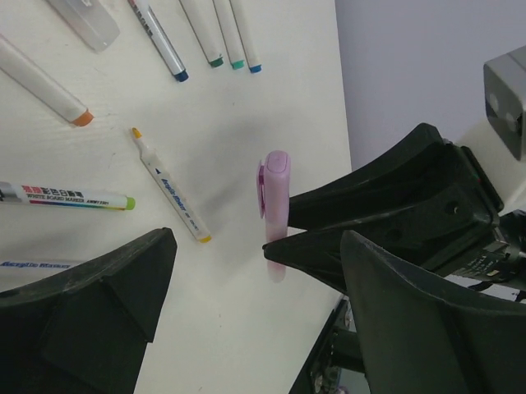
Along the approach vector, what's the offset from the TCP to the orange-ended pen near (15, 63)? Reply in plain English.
For the fingertips to be even with the orange-ended pen near (15, 63), the arm must advance 6.7 centimeters.
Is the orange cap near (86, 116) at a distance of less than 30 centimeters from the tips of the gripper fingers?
yes
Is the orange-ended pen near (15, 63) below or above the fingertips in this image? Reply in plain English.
The orange-ended pen near (15, 63) appears above the fingertips in the image.
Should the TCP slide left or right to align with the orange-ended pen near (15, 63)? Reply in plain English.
In this image, the orange-ended pen near (15, 63) sits on the gripper's left.
